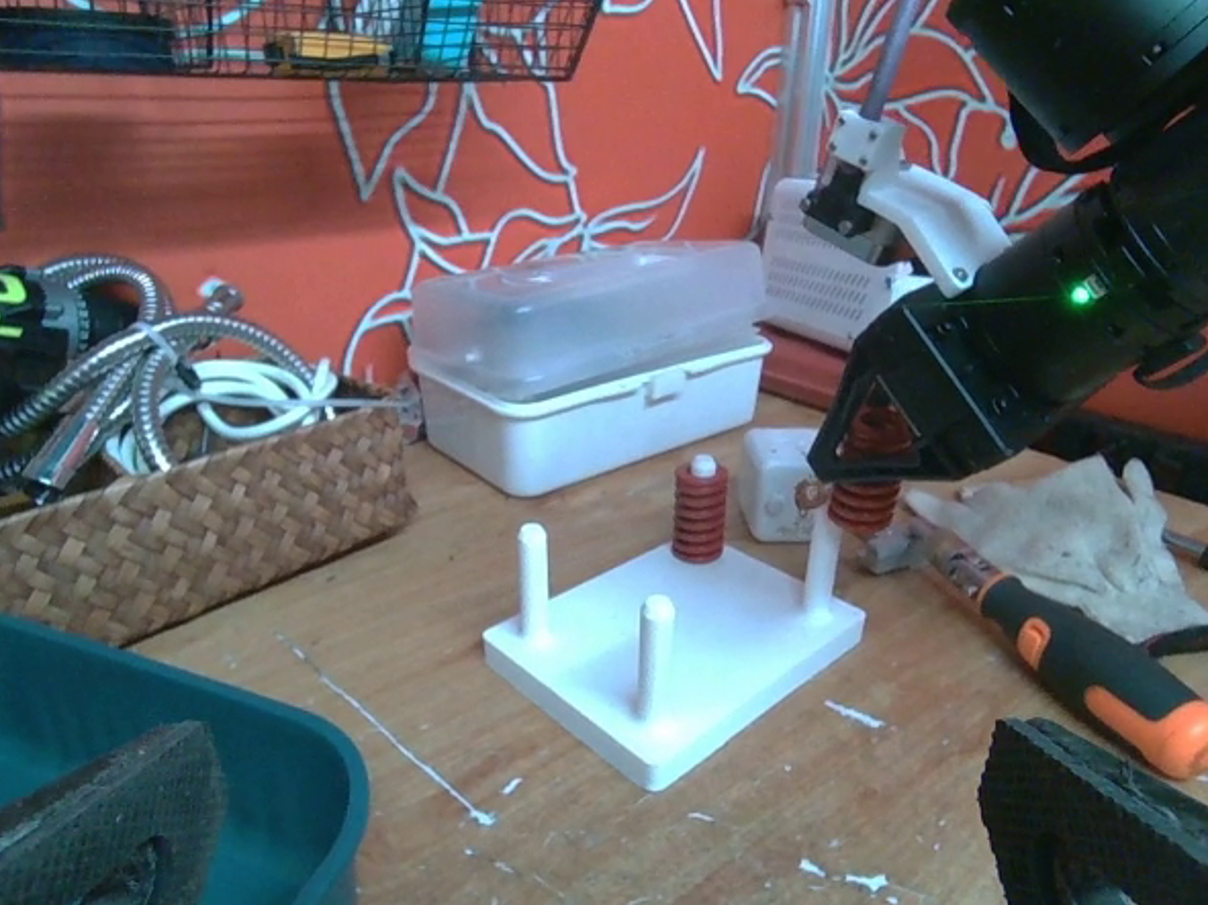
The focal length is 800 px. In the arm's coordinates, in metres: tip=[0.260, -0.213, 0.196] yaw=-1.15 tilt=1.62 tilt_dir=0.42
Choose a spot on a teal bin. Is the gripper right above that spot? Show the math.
Teal bin: at (29, 699)
Where the gripper would land: below the picture
Error right in the picture: about -0.230 m
Error up in the picture: about 0.181 m
Picture right, in the arm's axes = (cos(yaw), sin(yaw)) = (cos(-1.15), sin(-1.15)) = (0.408, -0.913)
Picture up, in the arm's axes = (-sin(yaw), cos(yaw)) = (0.913, 0.408)
Move = error right * picture right + error up * picture up = -0.230 * (0.408, -0.913) + 0.181 * (0.913, 0.408) = (0.071, 0.284) m
Goal = tip + move = (0.260, -0.213) + (0.071, 0.284) = (0.331, 0.071) m
Distance to move = sqrt(0.071^2 + 0.284^2) = 0.293 m
Lined up (within 0.02 m)? 0.293 >= 0.02, so no
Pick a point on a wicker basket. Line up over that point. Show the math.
Wicker basket: at (115, 562)
Where the gripper would land: below the picture
Error right in the picture: about -0.232 m
Error up in the picture: about 0.254 m
Picture right, in the arm's axes = (cos(yaw), sin(yaw)) = (cos(-1.15), sin(-1.15)) = (0.408, -0.913)
Picture up, in the arm's axes = (-sin(yaw), cos(yaw)) = (0.913, 0.408)
Move = error right * picture right + error up * picture up = -0.232 * (0.408, -0.913) + 0.254 * (0.913, 0.408) = (0.137, 0.315) m
Goal = tip + move = (0.260, -0.213) + (0.137, 0.315) = (0.397, 0.102) m
Distance to move = sqrt(0.137^2 + 0.315^2) = 0.344 m
Lined up already (within 0.02 m)? 0.344 >= 0.02, so no
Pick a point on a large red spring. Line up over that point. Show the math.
Large red spring: at (700, 481)
Where the gripper would land: below the picture
Error right in the picture: about 0.052 m
Error up in the picture: about 0.325 m
Picture right, in the arm's axes = (cos(yaw), sin(yaw)) = (cos(-1.15), sin(-1.15)) = (0.408, -0.913)
Picture up, in the arm's axes = (-sin(yaw), cos(yaw)) = (0.913, 0.408)
Move = error right * picture right + error up * picture up = 0.052 * (0.408, -0.913) + 0.325 * (0.913, 0.408) = (0.318, 0.085) m
Goal = tip + move = (0.260, -0.213) + (0.318, 0.085) = (0.578, -0.128) m
Distance to move = sqrt(0.318^2 + 0.085^2) = 0.329 m
Lined up already (within 0.02 m)? 0.329 >= 0.02, so no
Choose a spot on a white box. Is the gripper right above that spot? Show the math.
White box: at (532, 448)
Where the gripper would land: below the picture
Error right in the picture: about -0.047 m
Error up in the picture: about 0.425 m
Picture right, in the arm's axes = (cos(yaw), sin(yaw)) = (cos(-1.15), sin(-1.15)) = (0.408, -0.913)
Picture up, in the arm's axes = (-sin(yaw), cos(yaw)) = (0.913, 0.408)
Move = error right * picture right + error up * picture up = -0.047 * (0.408, -0.913) + 0.425 * (0.913, 0.408) = (0.369, 0.216) m
Goal = tip + move = (0.260, -0.213) + (0.369, 0.216) = (0.629, 0.003) m
Distance to move = sqrt(0.369^2 + 0.216^2) = 0.428 m
Lined up (within 0.02 m)? 0.428 >= 0.02, so no
